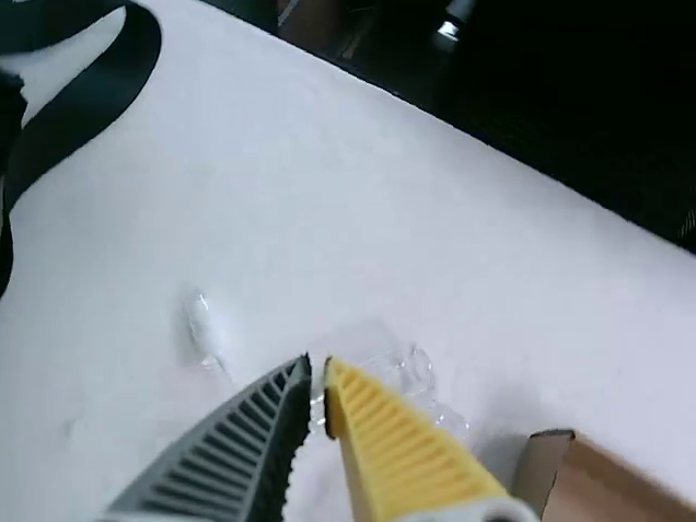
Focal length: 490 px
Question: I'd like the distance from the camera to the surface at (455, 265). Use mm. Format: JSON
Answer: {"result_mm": 390}

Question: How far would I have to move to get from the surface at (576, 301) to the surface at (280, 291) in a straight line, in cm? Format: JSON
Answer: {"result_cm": 23.8}

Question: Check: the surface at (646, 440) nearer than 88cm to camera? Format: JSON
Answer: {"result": true}

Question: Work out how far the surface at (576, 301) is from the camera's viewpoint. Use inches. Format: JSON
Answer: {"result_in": 15.8}

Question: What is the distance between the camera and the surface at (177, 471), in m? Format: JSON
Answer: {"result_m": 0.084}

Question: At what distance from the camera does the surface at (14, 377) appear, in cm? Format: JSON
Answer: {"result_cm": 29.4}

